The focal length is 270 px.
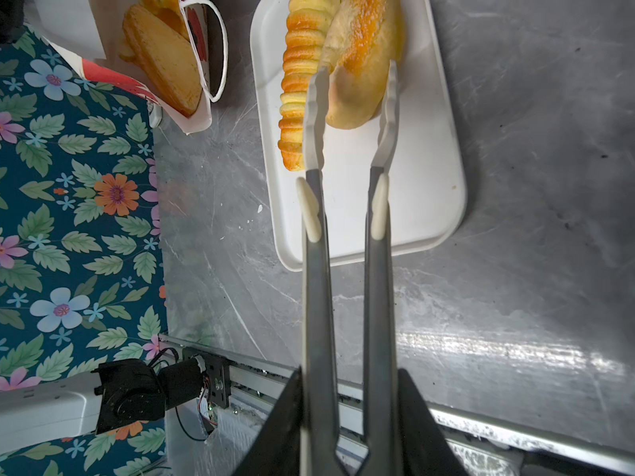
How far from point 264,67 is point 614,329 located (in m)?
0.399

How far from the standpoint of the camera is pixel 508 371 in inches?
6.22

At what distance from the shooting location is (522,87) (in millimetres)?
145

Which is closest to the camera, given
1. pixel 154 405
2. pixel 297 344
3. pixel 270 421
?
pixel 270 421

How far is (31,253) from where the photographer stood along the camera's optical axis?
2.156 feet

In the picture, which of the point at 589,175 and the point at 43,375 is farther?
the point at 43,375

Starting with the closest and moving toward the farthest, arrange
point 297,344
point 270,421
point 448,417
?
point 270,421
point 448,417
point 297,344

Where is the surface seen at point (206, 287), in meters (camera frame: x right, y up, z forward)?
(-0.199, -0.085, 0.523)

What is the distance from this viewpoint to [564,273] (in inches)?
5.30

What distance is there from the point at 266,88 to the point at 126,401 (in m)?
0.444

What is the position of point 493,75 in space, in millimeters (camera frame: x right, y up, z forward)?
(113, 98, 156)

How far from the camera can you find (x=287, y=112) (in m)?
0.261

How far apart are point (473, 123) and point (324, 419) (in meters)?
0.181

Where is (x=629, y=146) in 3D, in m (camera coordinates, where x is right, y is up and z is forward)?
(0.154, 0.043, 0.113)

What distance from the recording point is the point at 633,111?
11.1cm

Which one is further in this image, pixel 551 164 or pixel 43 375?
pixel 43 375

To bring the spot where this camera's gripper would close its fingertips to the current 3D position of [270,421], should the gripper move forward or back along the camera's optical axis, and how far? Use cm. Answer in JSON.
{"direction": "back", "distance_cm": 2.5}

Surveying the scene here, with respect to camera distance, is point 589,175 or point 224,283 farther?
point 224,283

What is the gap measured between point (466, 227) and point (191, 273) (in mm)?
542

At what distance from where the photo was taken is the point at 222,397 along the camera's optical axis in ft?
1.495

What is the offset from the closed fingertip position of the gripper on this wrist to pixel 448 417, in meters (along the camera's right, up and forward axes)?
(0.085, -0.075, 0.092)

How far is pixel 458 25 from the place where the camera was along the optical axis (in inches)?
6.67

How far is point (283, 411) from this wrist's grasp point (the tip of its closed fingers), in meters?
0.030

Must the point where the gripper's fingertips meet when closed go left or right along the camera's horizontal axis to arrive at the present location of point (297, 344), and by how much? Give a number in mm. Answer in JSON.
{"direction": "left", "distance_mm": 32}

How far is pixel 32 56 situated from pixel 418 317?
3.253ft

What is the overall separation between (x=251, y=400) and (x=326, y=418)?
0.386 meters

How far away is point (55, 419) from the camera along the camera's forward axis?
373 millimetres
